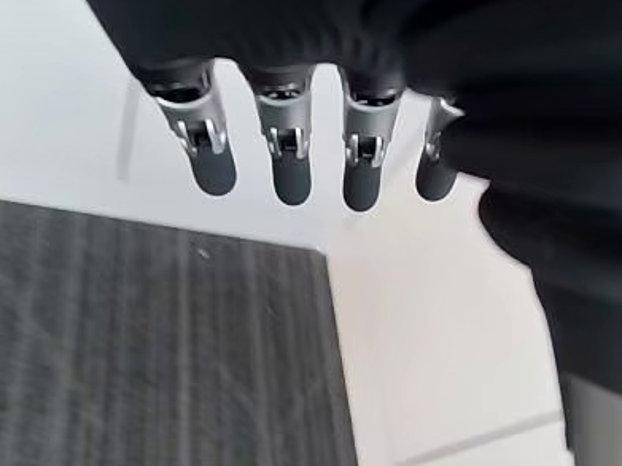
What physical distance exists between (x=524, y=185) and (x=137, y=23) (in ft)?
0.220

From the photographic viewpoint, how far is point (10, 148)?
72.4cm

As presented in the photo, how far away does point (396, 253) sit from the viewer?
2.497 ft

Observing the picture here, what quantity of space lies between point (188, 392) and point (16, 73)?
1.470 ft

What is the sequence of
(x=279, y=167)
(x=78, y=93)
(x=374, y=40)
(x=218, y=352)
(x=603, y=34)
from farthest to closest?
1. (x=218, y=352)
2. (x=78, y=93)
3. (x=279, y=167)
4. (x=374, y=40)
5. (x=603, y=34)

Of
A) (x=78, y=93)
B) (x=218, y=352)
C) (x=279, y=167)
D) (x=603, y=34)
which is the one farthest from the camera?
(x=218, y=352)

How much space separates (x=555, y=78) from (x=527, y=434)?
0.520 meters

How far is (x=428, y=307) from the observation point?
0.665 meters

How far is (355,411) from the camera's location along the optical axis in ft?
2.641

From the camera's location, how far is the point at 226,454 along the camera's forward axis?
69.9cm

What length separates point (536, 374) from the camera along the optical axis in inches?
18.79

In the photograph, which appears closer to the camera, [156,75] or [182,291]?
[156,75]

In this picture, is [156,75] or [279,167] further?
[279,167]

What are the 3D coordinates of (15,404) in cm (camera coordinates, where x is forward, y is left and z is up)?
(64.0, 36.0, -21.4)

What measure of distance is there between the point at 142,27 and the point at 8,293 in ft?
2.413

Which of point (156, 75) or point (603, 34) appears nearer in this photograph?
point (603, 34)

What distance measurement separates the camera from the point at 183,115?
144 millimetres

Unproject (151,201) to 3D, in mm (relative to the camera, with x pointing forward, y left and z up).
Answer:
(826, 246, 46)

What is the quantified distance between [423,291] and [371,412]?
0.741ft

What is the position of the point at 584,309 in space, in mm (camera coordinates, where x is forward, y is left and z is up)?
(56, -33, -9)

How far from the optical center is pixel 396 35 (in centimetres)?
6.6

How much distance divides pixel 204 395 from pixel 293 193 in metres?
0.614

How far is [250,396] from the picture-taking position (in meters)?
0.760
